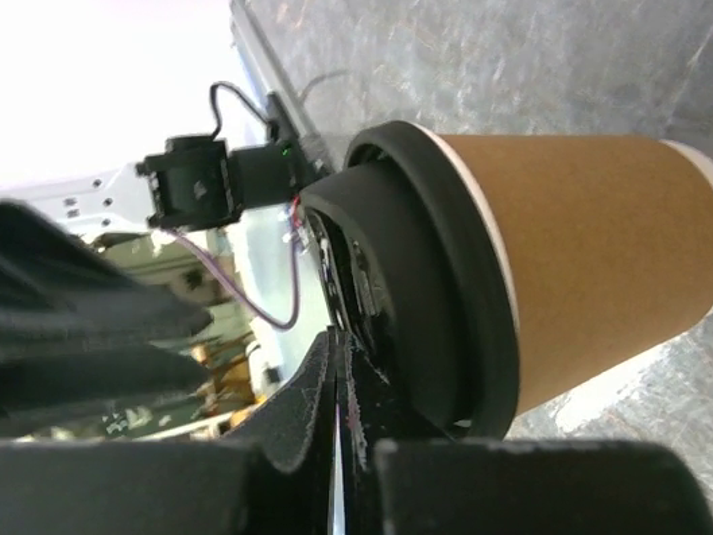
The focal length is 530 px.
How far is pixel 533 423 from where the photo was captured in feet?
0.85

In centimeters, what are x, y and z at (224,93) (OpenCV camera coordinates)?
(-20.5, -27.0, 81.4)

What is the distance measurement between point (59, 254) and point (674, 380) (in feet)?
0.68

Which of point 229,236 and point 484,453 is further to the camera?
point 229,236

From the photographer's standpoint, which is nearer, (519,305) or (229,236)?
(519,305)

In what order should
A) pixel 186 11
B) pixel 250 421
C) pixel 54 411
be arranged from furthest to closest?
pixel 186 11
pixel 54 411
pixel 250 421

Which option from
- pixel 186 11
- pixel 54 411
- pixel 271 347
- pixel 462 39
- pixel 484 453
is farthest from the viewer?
pixel 271 347

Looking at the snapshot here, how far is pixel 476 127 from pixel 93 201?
0.34 meters

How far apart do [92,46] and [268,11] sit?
28.1 centimetres

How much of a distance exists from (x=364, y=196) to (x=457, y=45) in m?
0.17

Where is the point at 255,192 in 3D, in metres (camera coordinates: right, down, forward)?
(-0.097, -0.073, 0.507)

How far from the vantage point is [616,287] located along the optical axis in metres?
0.12

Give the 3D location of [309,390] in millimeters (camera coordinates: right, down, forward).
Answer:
(-9, 23, 100)

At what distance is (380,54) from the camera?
0.33m

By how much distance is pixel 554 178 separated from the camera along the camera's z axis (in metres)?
0.12

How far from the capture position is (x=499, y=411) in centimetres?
10.8

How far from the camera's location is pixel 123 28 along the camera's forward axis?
26.50 inches

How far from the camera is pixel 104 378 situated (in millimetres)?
151

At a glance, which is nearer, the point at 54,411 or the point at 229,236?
the point at 54,411

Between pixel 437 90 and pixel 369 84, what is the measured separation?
88mm

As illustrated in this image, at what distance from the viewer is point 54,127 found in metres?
0.74

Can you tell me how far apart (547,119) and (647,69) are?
4.7cm

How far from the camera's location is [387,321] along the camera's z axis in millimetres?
111
